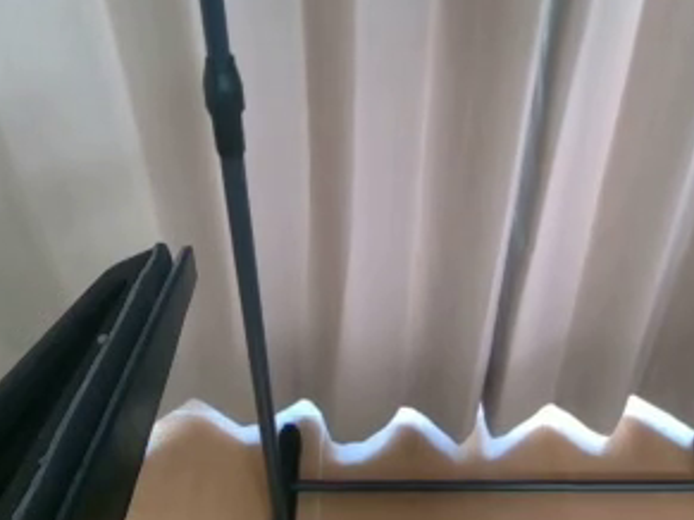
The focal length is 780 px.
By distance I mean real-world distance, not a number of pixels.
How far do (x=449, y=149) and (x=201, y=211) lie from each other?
13.47 inches

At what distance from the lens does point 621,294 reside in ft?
3.752

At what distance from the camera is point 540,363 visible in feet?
4.177

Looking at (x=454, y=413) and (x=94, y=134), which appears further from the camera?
(x=454, y=413)

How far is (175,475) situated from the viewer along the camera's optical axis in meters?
1.372

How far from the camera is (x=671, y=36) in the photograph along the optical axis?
86.9cm

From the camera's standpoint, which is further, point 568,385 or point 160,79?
point 568,385

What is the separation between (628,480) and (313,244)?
0.713 metres

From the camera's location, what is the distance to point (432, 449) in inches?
54.60

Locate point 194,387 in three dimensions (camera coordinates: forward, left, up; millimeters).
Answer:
(1387, 265, -224)

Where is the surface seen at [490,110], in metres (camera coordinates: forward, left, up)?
(0.922, -0.170, 0.176)

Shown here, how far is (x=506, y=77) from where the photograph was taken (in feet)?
2.899

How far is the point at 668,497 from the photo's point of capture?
1299 mm

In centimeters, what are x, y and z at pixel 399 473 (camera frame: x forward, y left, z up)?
(135.4, -9.3, -37.4)

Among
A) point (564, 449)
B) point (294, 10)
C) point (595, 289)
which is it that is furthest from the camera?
point (564, 449)

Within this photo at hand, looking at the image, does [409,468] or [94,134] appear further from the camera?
[409,468]

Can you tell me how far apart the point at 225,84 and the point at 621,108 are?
1.724 feet

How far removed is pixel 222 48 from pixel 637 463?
3.541ft

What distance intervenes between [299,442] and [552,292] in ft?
1.778

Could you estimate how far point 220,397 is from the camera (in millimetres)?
1389

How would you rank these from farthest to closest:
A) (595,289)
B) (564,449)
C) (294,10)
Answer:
(564,449), (595,289), (294,10)

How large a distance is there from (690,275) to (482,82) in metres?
0.519

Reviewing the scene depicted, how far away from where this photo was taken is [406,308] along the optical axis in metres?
1.210
